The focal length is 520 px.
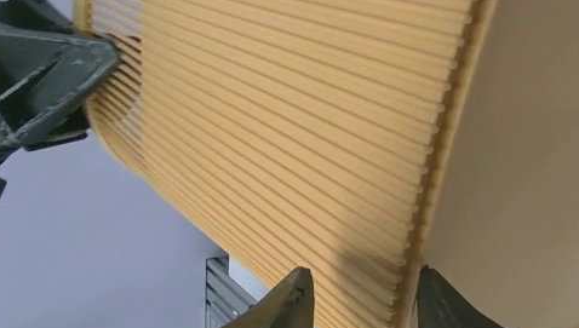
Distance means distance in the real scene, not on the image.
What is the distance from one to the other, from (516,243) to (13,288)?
0.727 m

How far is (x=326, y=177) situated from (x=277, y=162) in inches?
1.01

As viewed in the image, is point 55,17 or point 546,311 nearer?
point 546,311

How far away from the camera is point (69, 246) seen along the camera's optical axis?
75.5cm

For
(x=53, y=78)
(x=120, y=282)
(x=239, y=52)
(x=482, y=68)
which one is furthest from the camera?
(x=120, y=282)

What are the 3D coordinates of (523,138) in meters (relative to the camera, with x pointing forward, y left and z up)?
(0.145, -0.069, 0.008)

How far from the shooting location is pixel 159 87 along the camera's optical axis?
0.850ft

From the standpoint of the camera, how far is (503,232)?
0.155m

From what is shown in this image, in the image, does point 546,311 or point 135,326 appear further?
point 135,326

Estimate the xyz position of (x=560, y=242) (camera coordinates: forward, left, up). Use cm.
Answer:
(17.7, -10.0, -2.9)

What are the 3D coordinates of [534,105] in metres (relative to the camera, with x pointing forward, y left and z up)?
(0.143, -0.071, 0.017)

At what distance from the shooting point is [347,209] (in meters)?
0.153

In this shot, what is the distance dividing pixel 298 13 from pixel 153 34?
4.43 inches

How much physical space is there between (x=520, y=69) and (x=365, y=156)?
0.157 ft

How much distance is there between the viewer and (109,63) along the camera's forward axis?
0.968ft

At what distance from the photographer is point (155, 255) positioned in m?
0.826

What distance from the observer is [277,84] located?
179 millimetres

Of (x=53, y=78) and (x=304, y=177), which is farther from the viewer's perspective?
(x=53, y=78)

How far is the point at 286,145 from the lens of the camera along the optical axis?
0.576ft

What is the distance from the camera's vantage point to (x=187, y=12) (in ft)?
0.758

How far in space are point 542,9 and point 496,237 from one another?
68 mm

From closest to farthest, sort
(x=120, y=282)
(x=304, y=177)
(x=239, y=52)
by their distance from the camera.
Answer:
1. (x=304, y=177)
2. (x=239, y=52)
3. (x=120, y=282)

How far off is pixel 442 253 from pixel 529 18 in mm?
66
